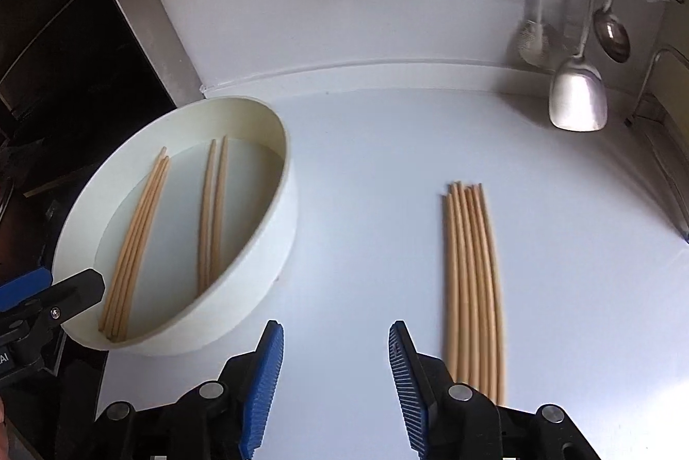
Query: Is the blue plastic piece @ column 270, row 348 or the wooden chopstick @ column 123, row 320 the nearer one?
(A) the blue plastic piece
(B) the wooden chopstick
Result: (A)
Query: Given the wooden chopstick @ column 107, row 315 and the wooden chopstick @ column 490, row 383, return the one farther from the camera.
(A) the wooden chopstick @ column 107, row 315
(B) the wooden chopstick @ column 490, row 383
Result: (A)
